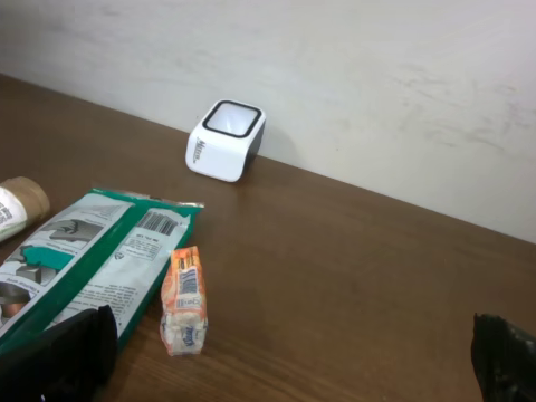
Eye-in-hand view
1. How far is the orange-red packet from where the fingertips are? Measure in centimeters. Round it.
roughly 19 cm
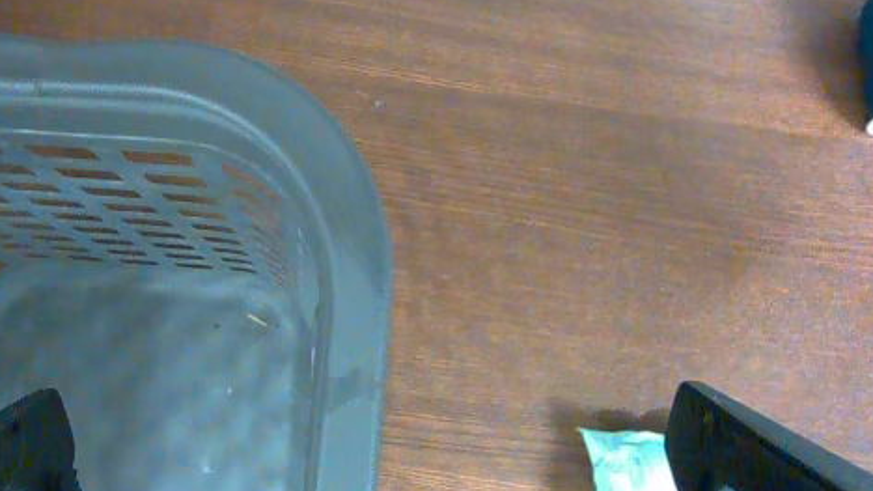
2. How far is the grey basket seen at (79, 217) from where the fingertips are? Measure in centimeters. Round it.
roughly 27 cm
